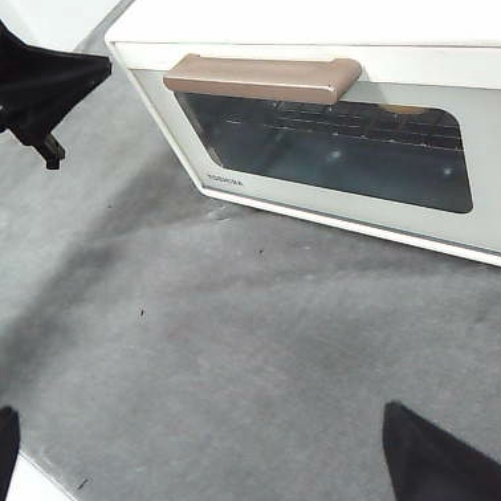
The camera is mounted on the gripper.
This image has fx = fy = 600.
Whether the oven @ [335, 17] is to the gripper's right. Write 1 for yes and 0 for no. 1
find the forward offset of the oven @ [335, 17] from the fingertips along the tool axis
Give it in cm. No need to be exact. 26 centimeters.
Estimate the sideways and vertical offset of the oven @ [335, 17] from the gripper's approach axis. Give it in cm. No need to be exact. 7 centimeters to the right, then 9 centimeters up.
